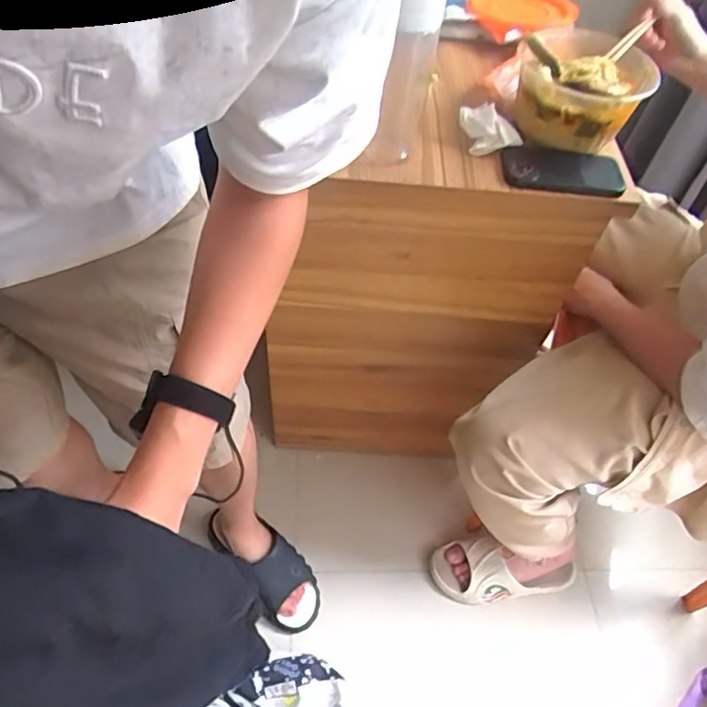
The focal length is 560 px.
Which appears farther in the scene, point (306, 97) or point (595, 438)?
point (595, 438)

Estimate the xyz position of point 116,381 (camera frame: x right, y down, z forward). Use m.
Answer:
(-0.259, 0.031, 0.615)

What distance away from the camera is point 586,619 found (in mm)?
1171

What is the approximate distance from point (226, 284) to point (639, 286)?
2.418 feet

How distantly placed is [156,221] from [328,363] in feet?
1.794

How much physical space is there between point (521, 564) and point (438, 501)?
0.219 metres

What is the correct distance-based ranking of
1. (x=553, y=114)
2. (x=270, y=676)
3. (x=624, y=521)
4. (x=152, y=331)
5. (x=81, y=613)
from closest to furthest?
(x=81, y=613) → (x=152, y=331) → (x=553, y=114) → (x=270, y=676) → (x=624, y=521)

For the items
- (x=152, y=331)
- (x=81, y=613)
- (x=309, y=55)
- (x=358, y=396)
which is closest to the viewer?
(x=81, y=613)

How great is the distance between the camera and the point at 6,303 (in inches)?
20.54

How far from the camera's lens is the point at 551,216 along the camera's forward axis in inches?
28.30

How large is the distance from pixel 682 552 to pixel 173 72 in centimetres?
131.2

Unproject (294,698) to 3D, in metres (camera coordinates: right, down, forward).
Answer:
(-0.098, 0.572, 0.934)

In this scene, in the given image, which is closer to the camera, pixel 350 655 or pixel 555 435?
pixel 555 435

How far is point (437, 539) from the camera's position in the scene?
3.847ft

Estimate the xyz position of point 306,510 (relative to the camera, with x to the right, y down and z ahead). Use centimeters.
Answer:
(-10.5, 34.7, 124.8)

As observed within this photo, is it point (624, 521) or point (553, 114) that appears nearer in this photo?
point (553, 114)

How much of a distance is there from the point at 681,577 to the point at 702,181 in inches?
41.51

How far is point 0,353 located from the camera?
59.7 cm

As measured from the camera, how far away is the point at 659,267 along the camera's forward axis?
928 mm

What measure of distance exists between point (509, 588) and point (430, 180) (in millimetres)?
808

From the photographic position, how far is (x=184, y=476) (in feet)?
1.382

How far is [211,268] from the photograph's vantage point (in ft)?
1.415

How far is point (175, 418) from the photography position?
414 mm
